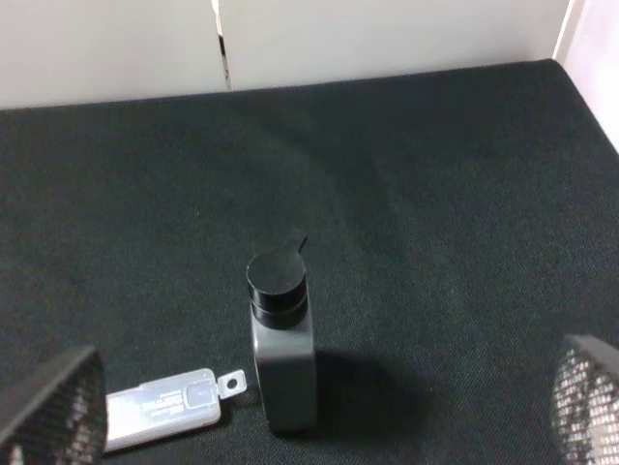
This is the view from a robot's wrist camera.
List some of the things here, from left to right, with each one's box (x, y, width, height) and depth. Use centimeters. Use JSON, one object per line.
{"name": "white plastic case", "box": [105, 369, 142, 82], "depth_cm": 38.2}
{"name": "gray bottle", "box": [247, 233, 70, 199], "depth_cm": 30.2}

